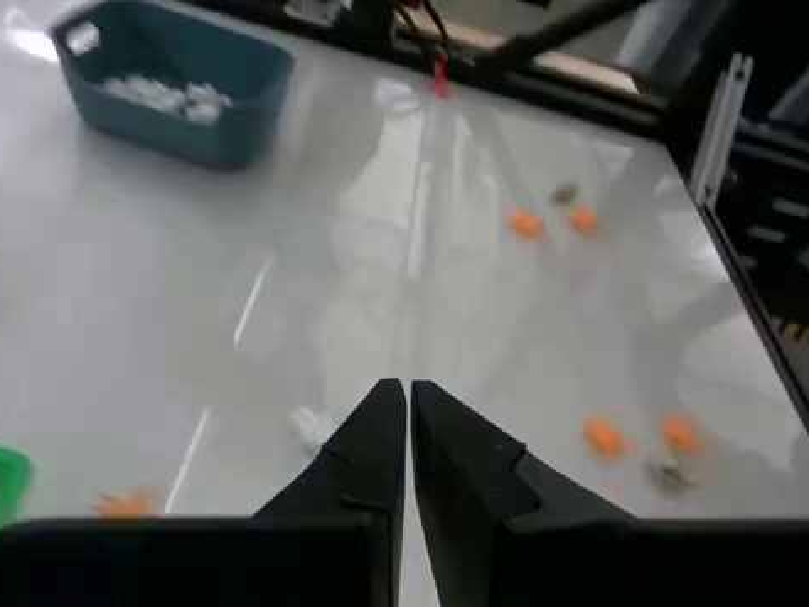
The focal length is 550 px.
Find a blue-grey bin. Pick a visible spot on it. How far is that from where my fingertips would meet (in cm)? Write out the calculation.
Where the fingertips would meet: pixel (409, 404), depth ≈ 11.0 cm
Blue-grey bin: pixel (145, 41), depth ≈ 41.7 cm
Forward = object depth - fingertip depth = 41.7 - 11.0 = 30.7 cm
Right of the fingertips ≈ -17.4 cm
Down from the fingertips ≈ -22.5 cm
Straight-line distance = √(forward² + right² + down²) = √(30.7² + (-17.4)² + (-22.5)²) = 41.9 cm
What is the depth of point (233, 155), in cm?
37.8
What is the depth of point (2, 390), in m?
0.247
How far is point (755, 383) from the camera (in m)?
0.371
